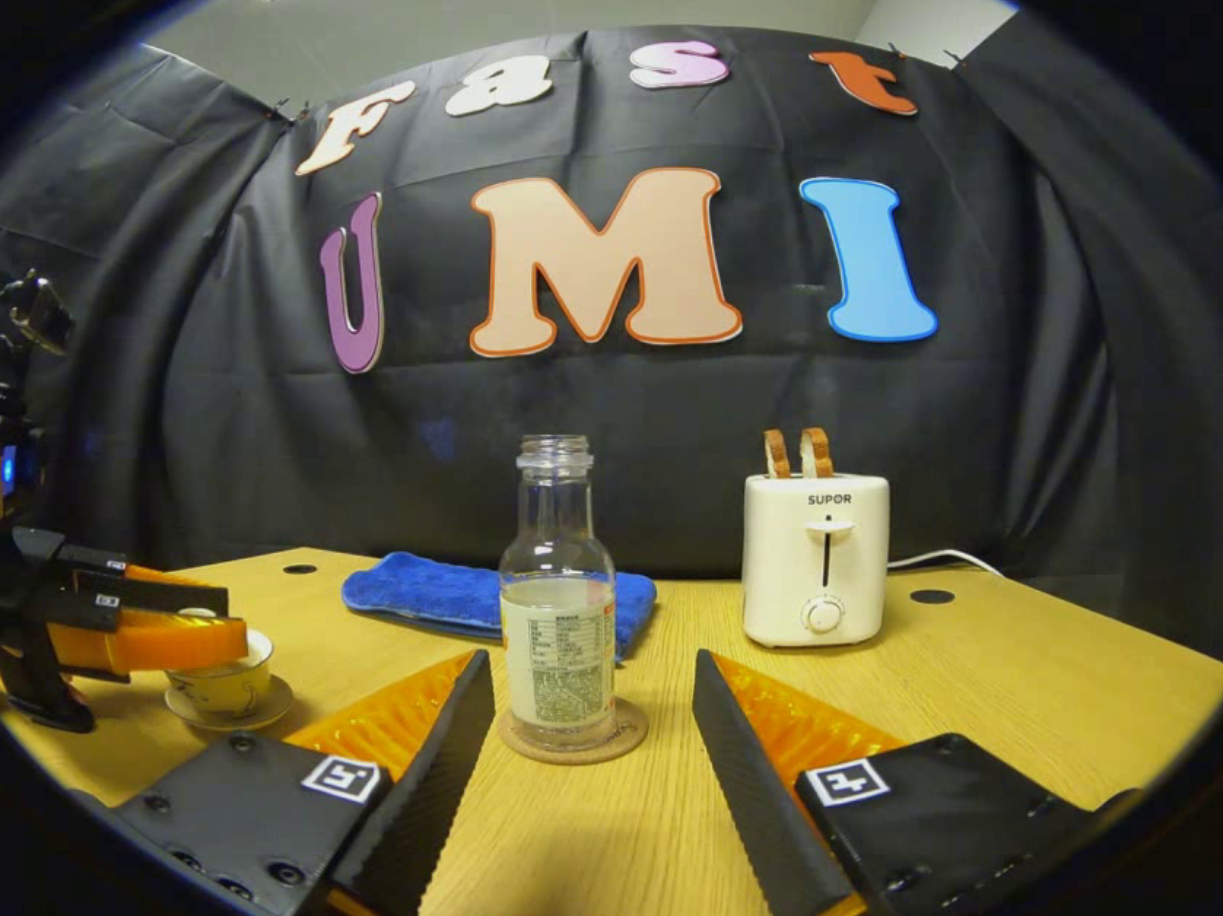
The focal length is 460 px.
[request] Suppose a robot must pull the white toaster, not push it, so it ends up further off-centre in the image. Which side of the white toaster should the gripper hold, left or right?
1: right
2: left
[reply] 1
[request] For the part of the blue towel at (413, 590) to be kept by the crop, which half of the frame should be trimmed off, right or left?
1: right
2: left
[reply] 1
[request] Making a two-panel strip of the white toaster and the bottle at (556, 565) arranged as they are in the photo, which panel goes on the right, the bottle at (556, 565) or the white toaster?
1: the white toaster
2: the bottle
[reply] 1
